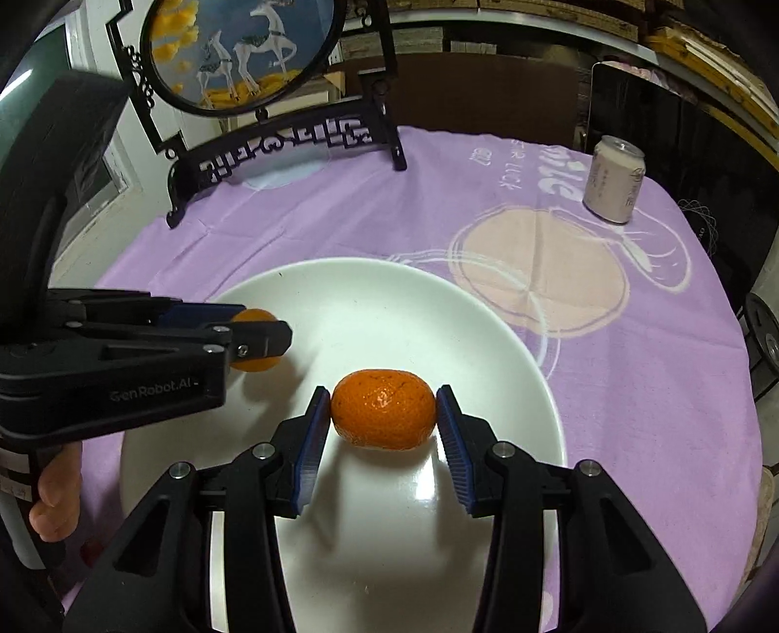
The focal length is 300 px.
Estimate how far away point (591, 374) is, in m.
0.155
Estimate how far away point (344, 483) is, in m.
0.138
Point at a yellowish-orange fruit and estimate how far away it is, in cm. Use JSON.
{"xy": [377, 407], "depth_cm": 10.8}
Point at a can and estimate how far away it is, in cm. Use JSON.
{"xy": [618, 168], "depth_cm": 20.6}
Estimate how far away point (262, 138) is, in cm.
36.8
